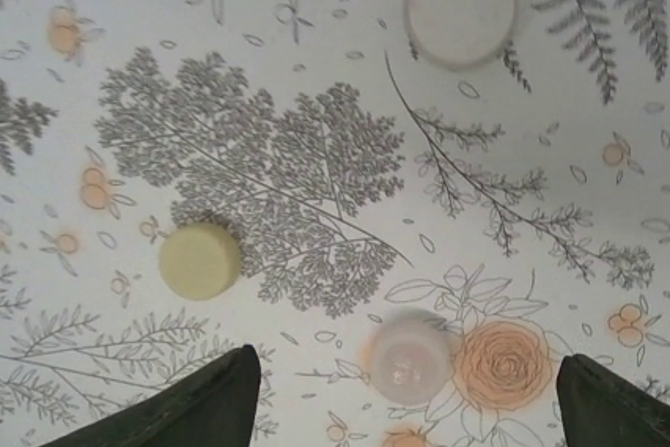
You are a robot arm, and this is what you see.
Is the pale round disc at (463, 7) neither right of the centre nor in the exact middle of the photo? no
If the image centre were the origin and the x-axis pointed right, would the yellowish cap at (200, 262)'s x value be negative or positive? negative
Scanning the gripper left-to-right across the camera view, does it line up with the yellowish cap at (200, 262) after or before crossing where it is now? before
